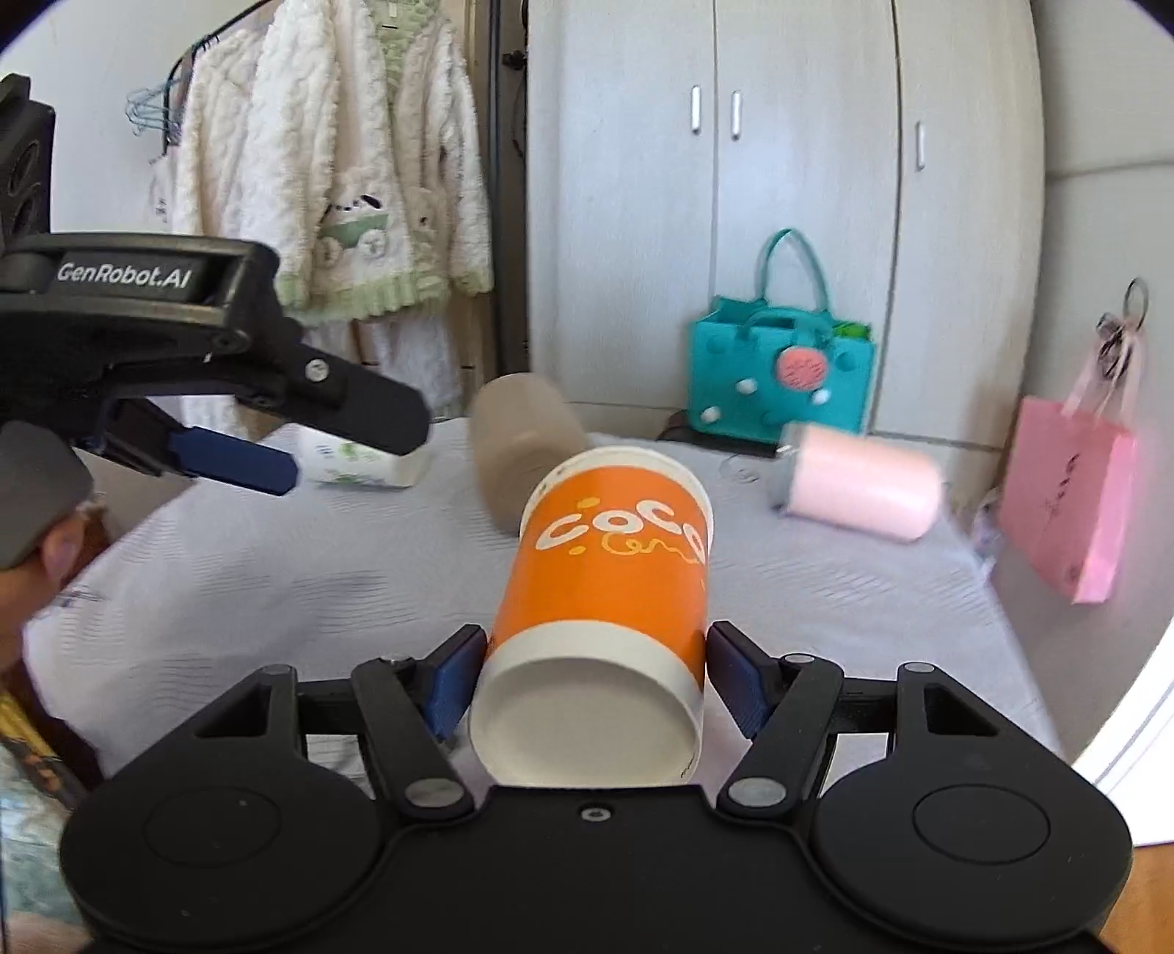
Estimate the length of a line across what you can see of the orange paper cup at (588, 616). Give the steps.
Actual span ≈ 4.9 cm
Endpoints: (499, 611), (705, 623)
Apparent span = √((705 - 499)² + (623 - 611)²) = 206 px
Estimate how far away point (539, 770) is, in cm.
11.4
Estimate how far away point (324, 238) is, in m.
0.665
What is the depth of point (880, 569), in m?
0.303
